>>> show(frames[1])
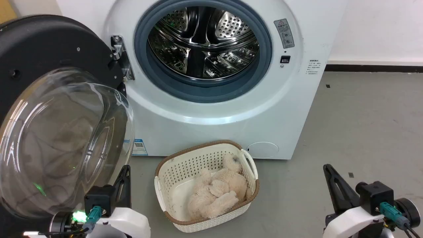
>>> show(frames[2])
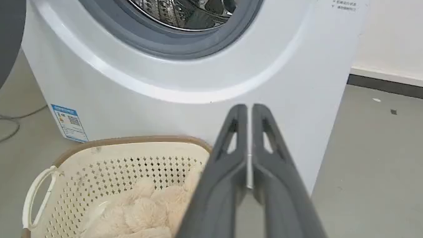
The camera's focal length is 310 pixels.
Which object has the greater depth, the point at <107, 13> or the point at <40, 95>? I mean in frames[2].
the point at <40, 95>
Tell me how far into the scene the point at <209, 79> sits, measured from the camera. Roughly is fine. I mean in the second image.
53 cm
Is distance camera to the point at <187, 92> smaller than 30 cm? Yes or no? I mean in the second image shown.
no
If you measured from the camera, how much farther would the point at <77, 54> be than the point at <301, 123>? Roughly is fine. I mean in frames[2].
8 cm
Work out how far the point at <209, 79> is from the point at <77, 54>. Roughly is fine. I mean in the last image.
26 cm
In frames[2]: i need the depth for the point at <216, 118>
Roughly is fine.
56 cm
